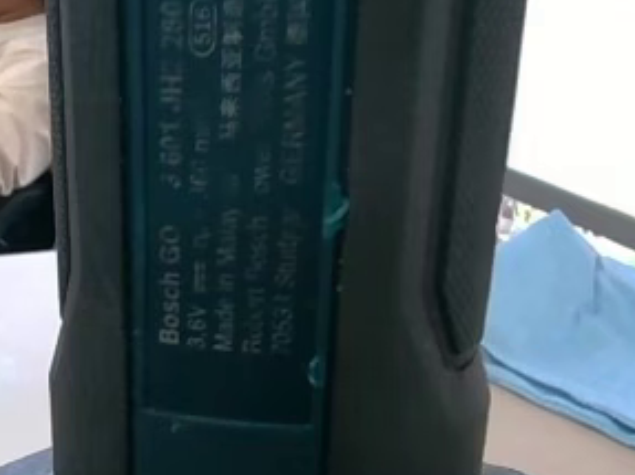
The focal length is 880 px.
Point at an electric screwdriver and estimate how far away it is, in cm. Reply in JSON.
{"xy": [282, 124], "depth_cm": 5.8}
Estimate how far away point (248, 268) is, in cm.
6.0
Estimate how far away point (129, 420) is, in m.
0.066
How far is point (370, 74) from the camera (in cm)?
5.6
